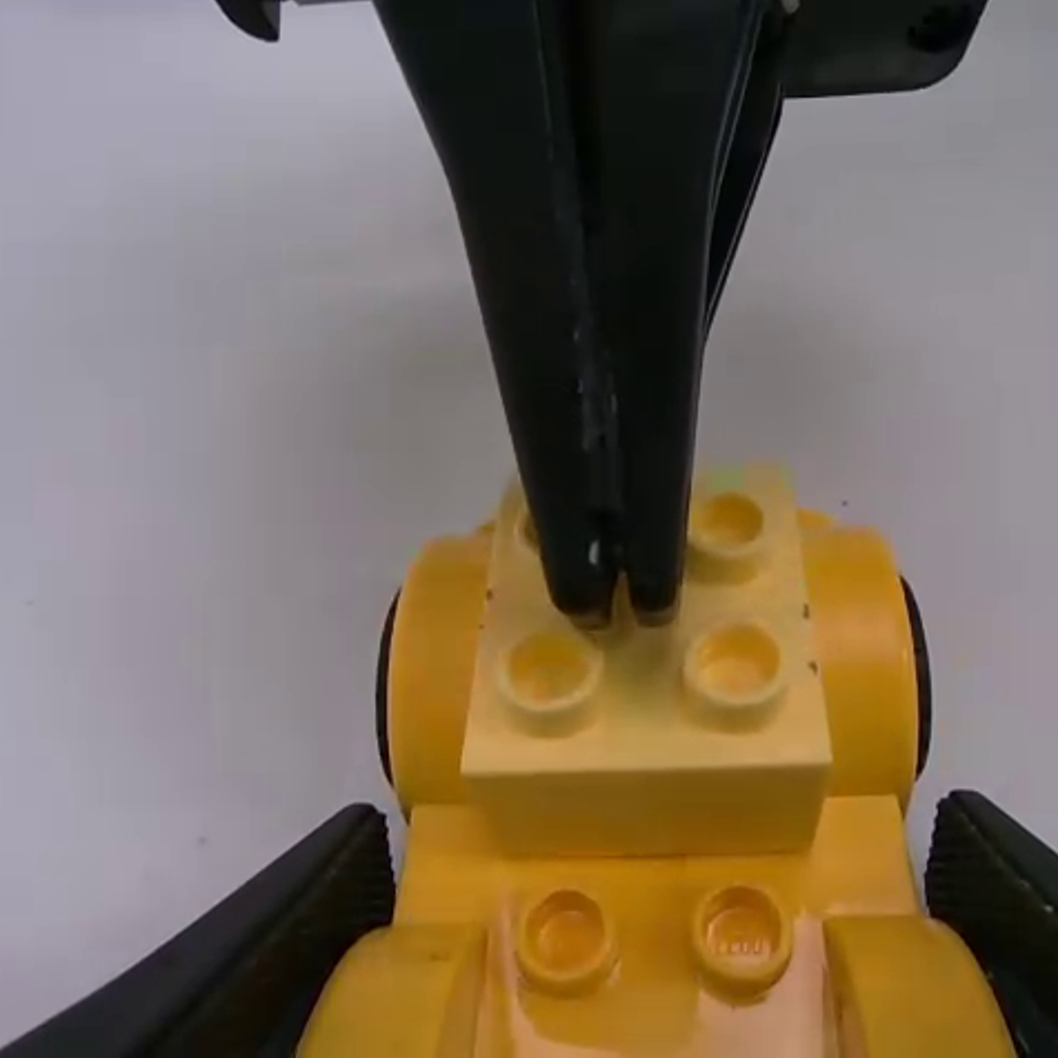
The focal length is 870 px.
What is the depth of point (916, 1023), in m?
0.07
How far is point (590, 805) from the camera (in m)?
0.07
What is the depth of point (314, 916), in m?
0.07
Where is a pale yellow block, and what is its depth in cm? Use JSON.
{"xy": [621, 741], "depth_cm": 7.2}
